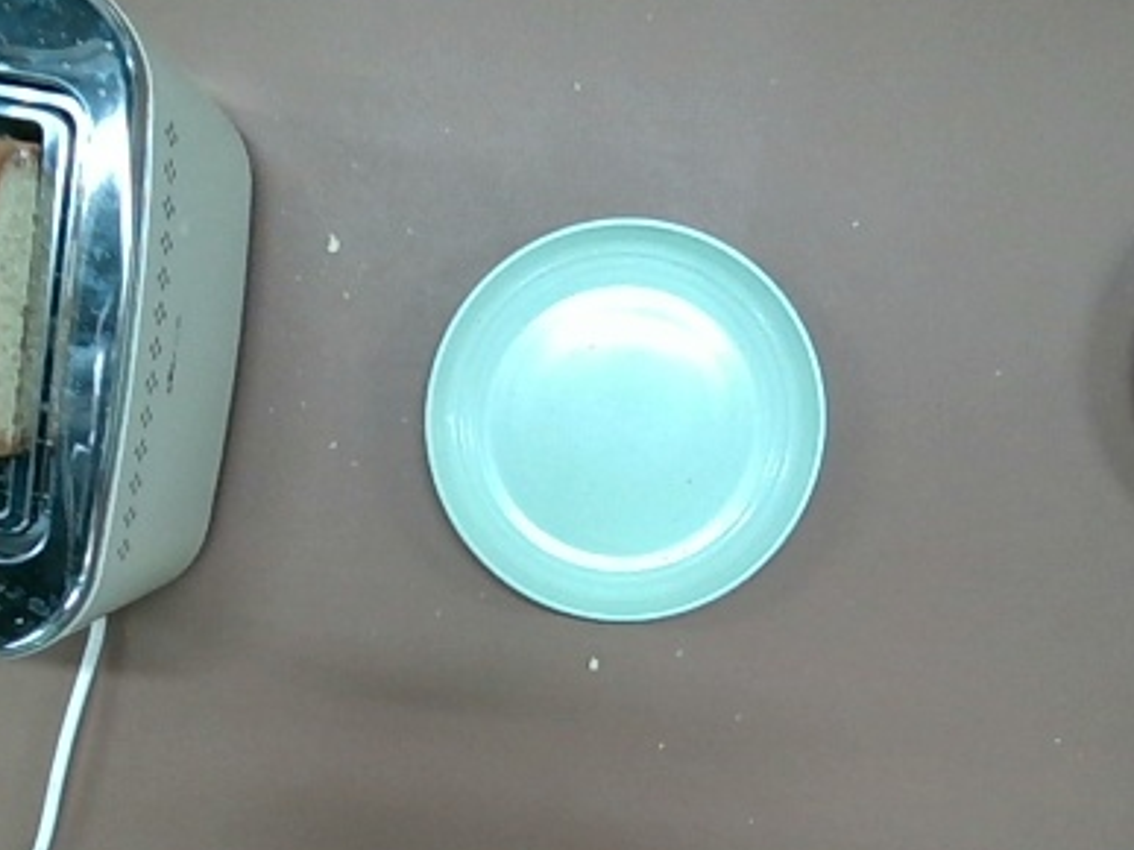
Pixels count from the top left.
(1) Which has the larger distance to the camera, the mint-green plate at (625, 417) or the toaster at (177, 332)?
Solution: the mint-green plate
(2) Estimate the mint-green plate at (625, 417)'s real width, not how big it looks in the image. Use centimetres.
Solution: roughly 20.1 cm
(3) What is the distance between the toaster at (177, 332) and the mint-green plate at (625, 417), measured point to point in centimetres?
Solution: roughly 22.8 cm
